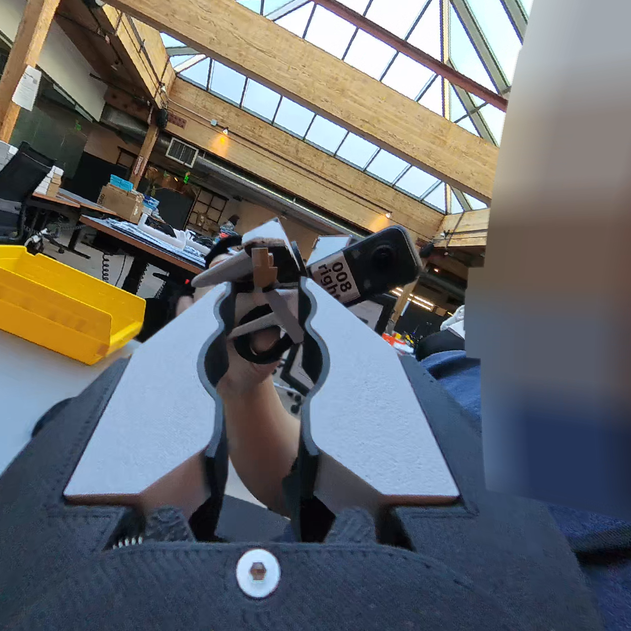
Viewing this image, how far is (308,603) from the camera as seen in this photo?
47 mm

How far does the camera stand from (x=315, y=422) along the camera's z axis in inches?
3.03

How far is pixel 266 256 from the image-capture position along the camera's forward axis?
0.489 feet

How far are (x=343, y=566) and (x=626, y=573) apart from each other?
222 millimetres

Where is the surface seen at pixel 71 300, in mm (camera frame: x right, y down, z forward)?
(-410, -23, 563)

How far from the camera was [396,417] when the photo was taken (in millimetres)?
80

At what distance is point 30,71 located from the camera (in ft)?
11.876

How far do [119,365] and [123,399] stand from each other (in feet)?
0.041

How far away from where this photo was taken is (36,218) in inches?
131.28

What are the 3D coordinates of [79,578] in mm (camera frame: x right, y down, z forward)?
(-32, 36, 46)

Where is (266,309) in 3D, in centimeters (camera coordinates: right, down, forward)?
(-2.9, -0.3, 20.4)

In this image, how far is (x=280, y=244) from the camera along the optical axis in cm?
16.4

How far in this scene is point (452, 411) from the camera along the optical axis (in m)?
0.084

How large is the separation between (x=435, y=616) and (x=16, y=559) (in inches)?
2.34

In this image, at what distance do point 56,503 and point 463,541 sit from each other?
2.62 inches

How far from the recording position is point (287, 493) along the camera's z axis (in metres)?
0.385

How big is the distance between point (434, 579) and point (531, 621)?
0.013 meters
